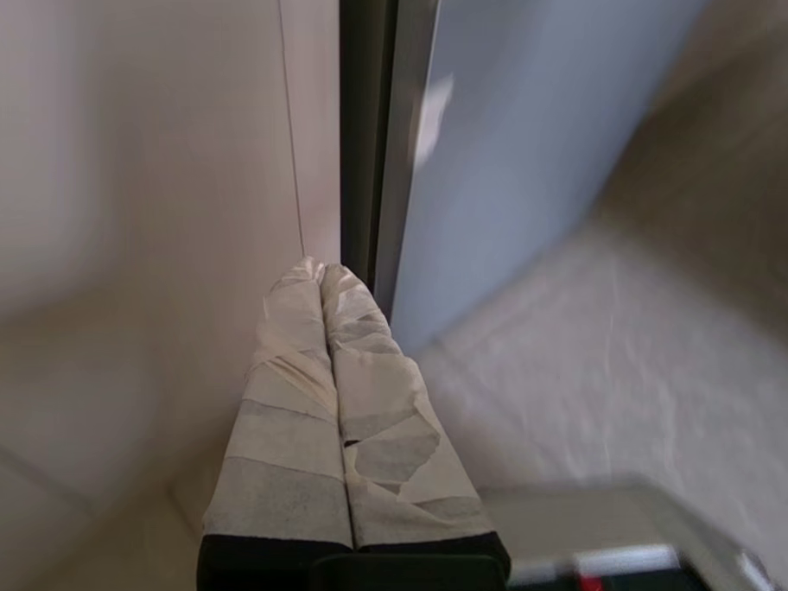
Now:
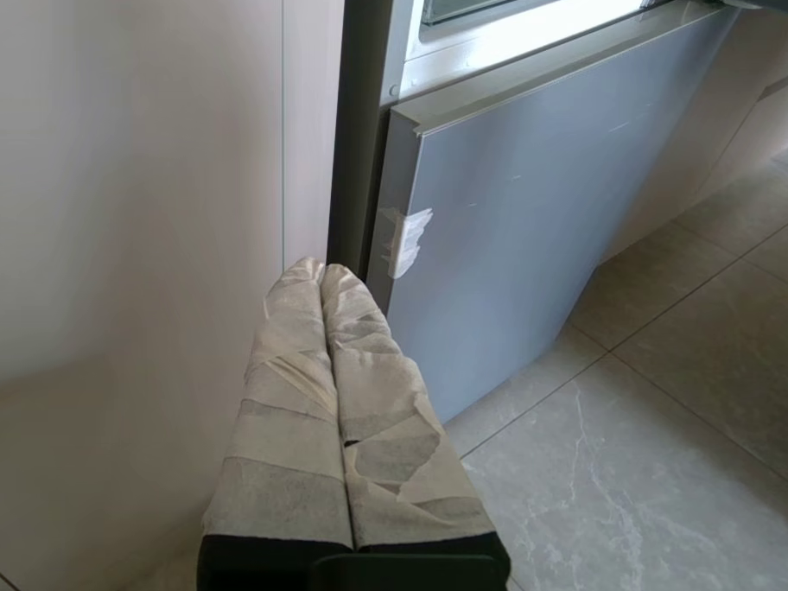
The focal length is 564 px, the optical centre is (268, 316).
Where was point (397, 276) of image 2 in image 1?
[417, 164]
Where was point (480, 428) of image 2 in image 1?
[510, 308]
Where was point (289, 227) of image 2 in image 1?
[295, 120]
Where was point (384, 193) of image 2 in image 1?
[398, 75]
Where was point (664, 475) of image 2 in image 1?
[701, 340]
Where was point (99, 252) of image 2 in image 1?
[94, 172]
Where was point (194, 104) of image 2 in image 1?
out of view
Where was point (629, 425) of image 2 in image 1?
[666, 292]
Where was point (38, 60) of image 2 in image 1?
out of view
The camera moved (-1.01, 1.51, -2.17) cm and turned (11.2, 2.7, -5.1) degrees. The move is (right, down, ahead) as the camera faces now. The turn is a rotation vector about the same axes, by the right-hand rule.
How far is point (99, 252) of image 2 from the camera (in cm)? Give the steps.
In image 1: (94, 172)
Lens distortion: small
With the camera's turn undone = (94, 172) rotated by (-11.2, -2.7, 5.1) degrees = (79, 268)
Parallax in x = 79 - 99 = -20 px
Pixels from centre = 79 - 268 = -189 px
Depth = (focal length * move right - pixels from centre * move ahead) / parallax = (564 * (-1.01) - (-189) * (-2.17)) / (-20) = (-569.64 - 410.13) / (-20) = -979.77 / (-20) = 49.0 cm
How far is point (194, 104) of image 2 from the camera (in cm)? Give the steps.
In image 1: out of view, so can't triangulate
Estimated depth ≈ 46.0 cm
